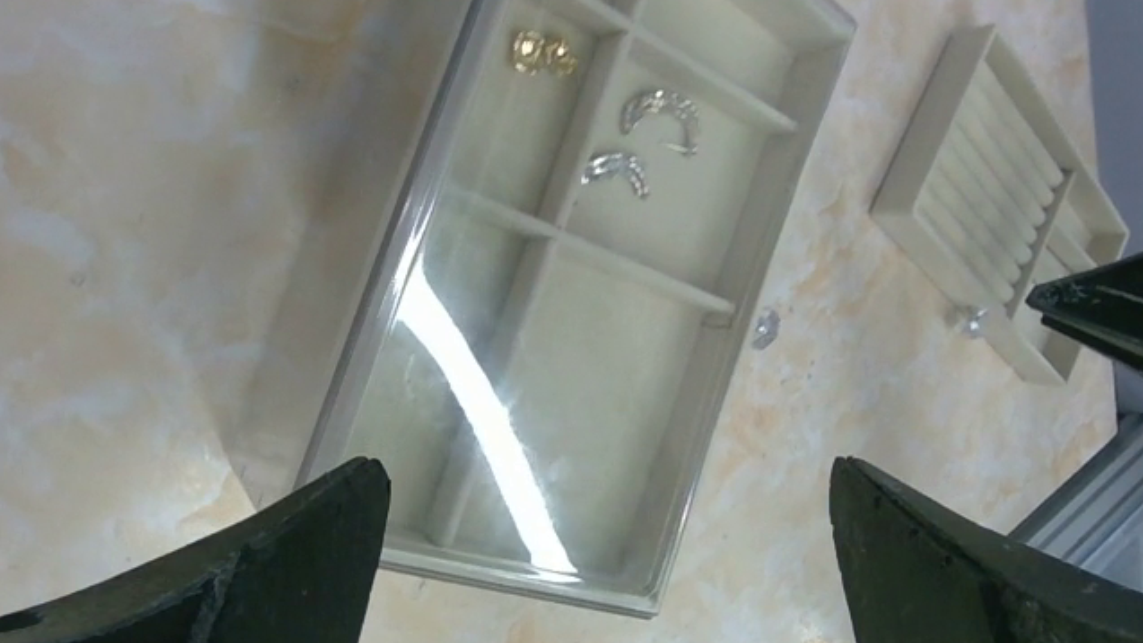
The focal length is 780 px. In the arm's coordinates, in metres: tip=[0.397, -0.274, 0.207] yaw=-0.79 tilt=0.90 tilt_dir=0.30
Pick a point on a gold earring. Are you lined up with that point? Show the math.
Gold earring: pixel (526, 42)
Spot straight below the gripper: (428, 407)
Gap right in the image ≈ 0.032 m
Gap up in the image ≈ 0.115 m
Image right, in the arm's axes = (cos(yaw), sin(yaw)) = (cos(-0.79), sin(-0.79)) = (0.704, -0.710)
Image up, in the arm's axes = (-sin(yaw), cos(yaw)) = (0.710, 0.704)
Move = gap right × image right + gap up × image up = 0.032 × (0.704, -0.710) + 0.115 × (0.710, 0.704) = (0.104, 0.058) m
Goal = tip + move = (0.397, -0.274) + (0.104, 0.058) = (0.501, -0.216) m
Length of the move = √(0.104² + 0.058²) = 0.119 m
Lined up (within 0.02 m)? 0.119 ≥ 0.02, so no
